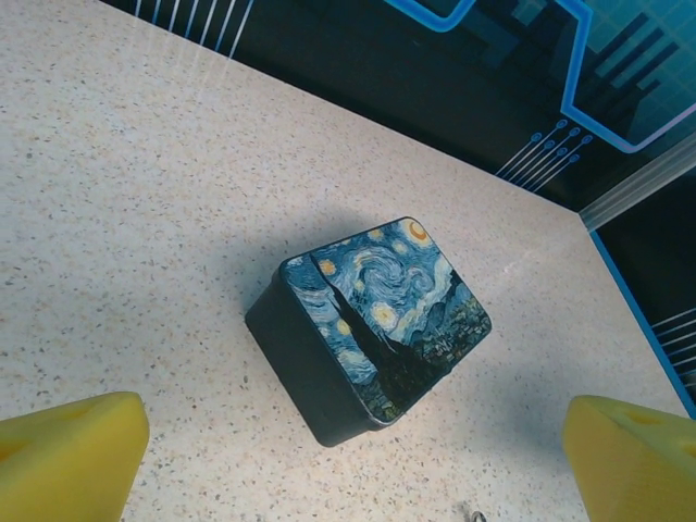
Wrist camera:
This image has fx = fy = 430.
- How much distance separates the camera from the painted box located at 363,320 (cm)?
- Approx. 30.0cm.
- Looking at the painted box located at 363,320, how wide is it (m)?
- Approx. 0.127m.
